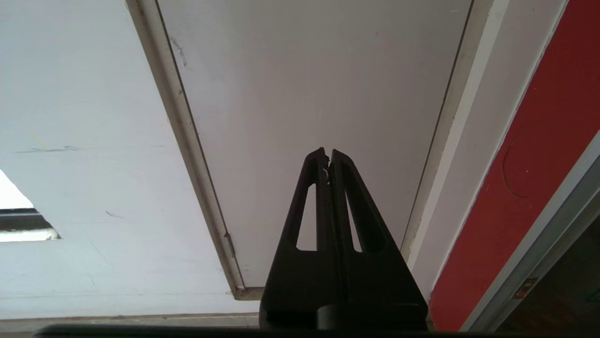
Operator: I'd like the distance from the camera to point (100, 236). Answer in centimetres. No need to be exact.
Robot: 82
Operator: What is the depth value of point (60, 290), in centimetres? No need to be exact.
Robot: 100
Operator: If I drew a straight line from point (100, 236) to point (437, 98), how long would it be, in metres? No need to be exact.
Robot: 0.90
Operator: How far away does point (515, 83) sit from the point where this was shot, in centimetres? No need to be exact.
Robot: 54
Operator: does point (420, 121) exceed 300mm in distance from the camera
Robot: yes
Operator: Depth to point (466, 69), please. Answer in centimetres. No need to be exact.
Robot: 56
